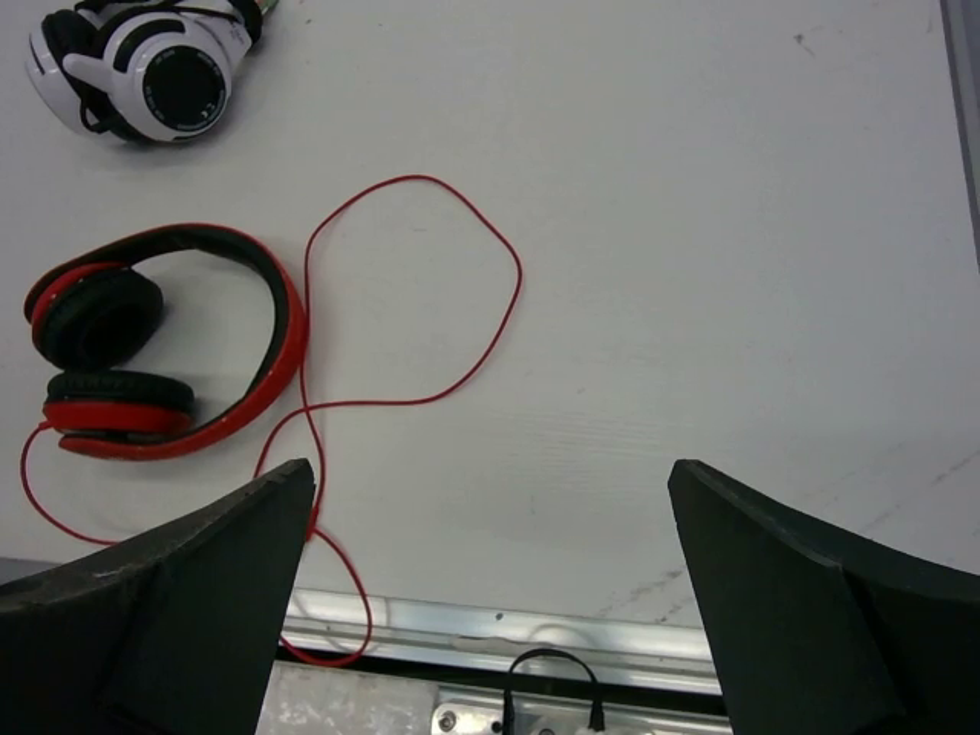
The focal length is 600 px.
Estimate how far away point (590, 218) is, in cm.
45.3
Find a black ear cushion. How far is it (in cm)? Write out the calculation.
Location: (107, 314)
Edge pixels: (56, 364), (144, 277)
Apparent size = √((144 − 56)² + (364 − 277)²) = 124 px
Physical size ≈ 8.3 cm
Distance from the camera = focal length × physical size ÷ apparent size = 600 × 8.3 ÷ 124 = 40.2 cm
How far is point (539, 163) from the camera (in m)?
0.472
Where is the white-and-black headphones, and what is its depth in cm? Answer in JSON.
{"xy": [130, 69], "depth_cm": 44.6}
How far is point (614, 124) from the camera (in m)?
0.472
